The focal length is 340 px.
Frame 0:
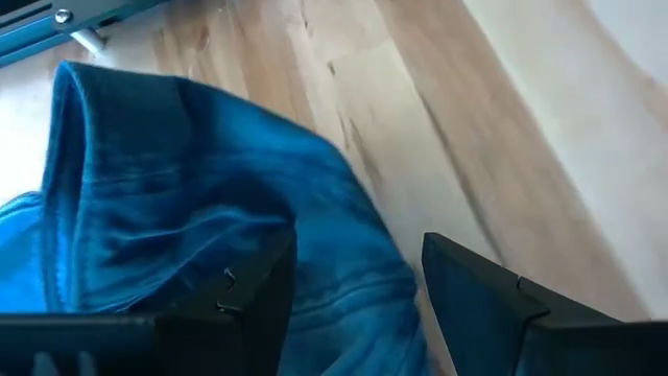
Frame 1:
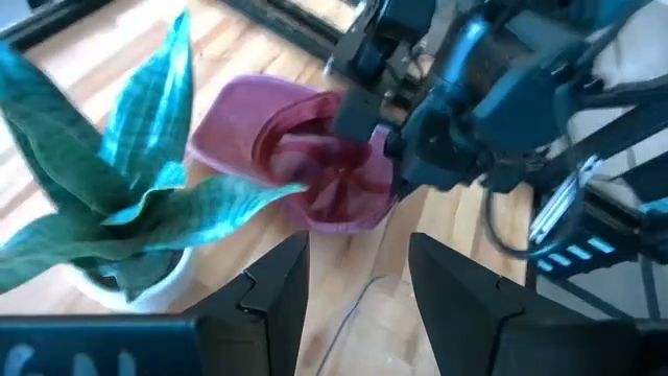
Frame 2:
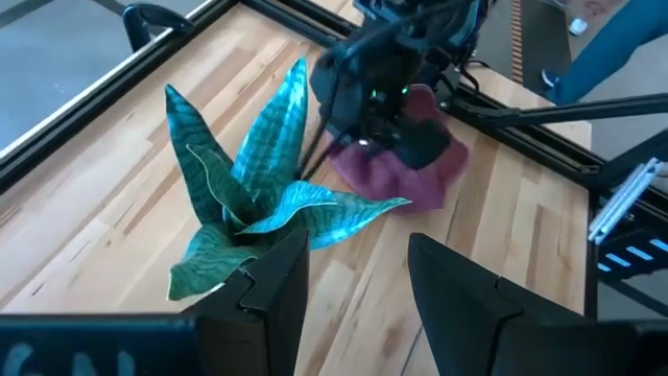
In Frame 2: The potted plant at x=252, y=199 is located 206 millimetres from the end effector's fingertips.
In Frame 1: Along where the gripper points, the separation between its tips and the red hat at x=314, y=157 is 344 millimetres.
